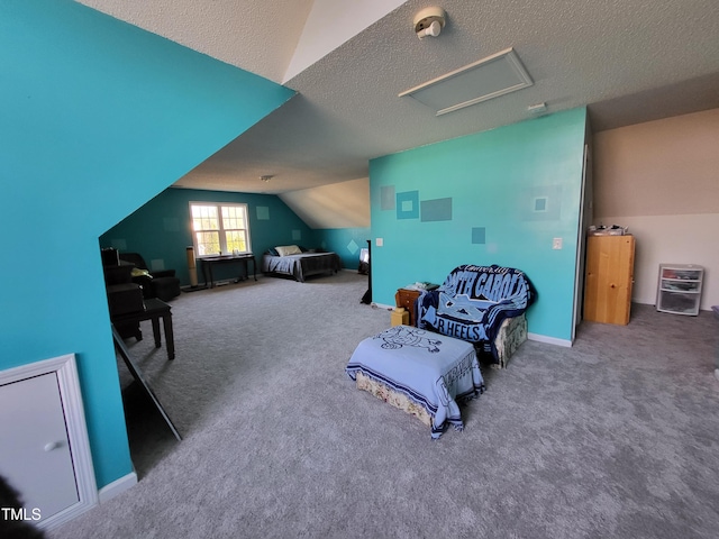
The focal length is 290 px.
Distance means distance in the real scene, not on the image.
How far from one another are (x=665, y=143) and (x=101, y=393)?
17.1ft

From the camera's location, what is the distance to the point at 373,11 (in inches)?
57.5

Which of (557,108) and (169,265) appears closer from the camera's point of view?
(557,108)

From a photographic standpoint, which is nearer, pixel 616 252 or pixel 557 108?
pixel 557 108

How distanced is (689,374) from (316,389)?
2.97 meters

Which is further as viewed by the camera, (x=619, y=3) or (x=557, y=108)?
(x=557, y=108)

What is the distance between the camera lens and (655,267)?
3.96 metres

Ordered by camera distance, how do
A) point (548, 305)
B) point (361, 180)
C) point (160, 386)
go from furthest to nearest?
point (361, 180) > point (548, 305) > point (160, 386)

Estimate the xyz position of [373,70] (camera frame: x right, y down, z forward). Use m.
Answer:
(0.09, -1.31, 1.89)

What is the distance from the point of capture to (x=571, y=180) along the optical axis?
8.89 ft

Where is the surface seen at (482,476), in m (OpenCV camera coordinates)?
(0.62, 1.04, 1.45)

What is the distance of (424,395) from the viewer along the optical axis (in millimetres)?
1799

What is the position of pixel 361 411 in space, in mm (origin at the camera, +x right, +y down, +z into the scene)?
(12, 979, 1985)

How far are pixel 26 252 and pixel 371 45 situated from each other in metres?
1.91

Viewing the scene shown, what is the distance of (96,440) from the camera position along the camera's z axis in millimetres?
1347

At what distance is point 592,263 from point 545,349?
4.67ft

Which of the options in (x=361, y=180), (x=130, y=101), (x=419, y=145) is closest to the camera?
(x=130, y=101)

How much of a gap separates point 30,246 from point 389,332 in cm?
209

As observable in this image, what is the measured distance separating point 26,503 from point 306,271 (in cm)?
582

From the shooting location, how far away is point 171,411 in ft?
6.73

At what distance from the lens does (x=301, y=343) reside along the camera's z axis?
3191mm

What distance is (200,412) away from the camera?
203 centimetres

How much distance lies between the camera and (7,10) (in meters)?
1.06
